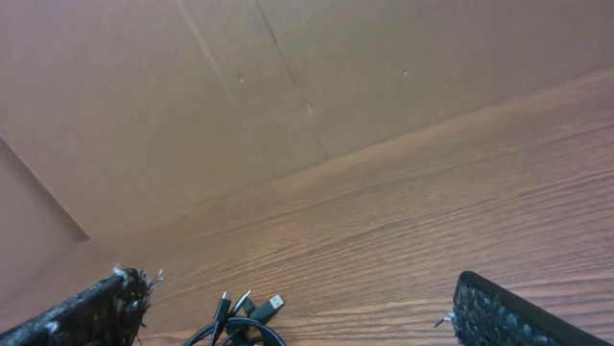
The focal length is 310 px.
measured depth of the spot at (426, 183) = 0.436 m.
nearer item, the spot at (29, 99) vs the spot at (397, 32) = The spot at (397, 32).
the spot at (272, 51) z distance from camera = 0.579 m.
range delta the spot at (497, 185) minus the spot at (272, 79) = -0.235 m.
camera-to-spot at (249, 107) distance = 0.642 m.
